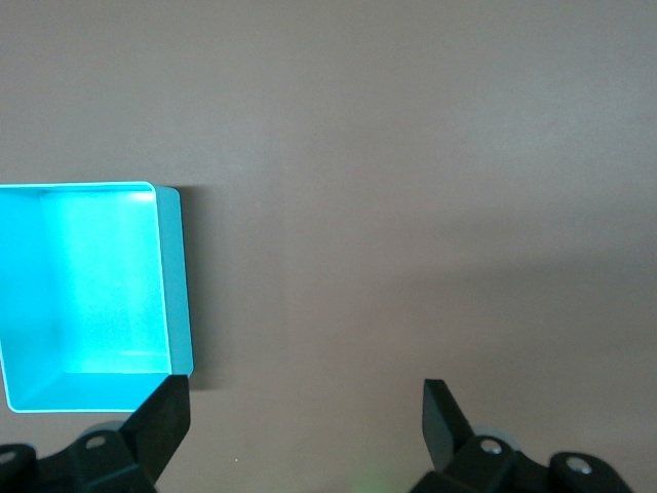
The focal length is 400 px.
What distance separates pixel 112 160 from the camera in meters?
0.598

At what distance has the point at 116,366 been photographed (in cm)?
65.2

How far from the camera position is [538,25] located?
55.8 cm

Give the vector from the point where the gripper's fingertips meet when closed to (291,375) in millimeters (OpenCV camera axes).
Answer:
(-56, 140, 482)

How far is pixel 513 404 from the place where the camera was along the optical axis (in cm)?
64.6

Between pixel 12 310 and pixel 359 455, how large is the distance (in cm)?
57.7

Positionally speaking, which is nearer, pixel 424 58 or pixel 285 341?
pixel 424 58

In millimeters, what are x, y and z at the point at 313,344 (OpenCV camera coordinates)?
(-29, 150, 638)

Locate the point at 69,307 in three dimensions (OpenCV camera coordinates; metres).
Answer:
(-0.426, 0.092, 0.640)

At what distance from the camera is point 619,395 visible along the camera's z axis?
64.0 cm

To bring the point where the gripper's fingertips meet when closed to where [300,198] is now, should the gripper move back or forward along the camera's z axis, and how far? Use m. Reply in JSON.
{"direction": "forward", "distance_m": 0.438}

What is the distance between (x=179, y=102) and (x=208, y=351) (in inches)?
15.29

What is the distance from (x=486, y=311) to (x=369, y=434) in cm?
28.0

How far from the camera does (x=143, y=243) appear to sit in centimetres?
62.2

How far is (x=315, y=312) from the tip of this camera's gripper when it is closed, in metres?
0.467

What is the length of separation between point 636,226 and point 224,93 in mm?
650

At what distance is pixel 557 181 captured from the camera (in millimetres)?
591

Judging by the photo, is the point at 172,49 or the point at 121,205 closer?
the point at 172,49

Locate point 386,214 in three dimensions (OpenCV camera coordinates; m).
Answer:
(0.083, -0.056, 0.603)

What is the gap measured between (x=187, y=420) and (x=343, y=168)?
1.587ft

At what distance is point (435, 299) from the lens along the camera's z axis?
0.622 meters

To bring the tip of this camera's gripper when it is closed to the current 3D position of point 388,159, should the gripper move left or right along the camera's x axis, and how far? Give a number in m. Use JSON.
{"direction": "right", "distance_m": 0.095}

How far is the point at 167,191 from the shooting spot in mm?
558

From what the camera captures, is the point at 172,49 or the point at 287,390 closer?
the point at 172,49

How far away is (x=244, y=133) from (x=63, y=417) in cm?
56.6
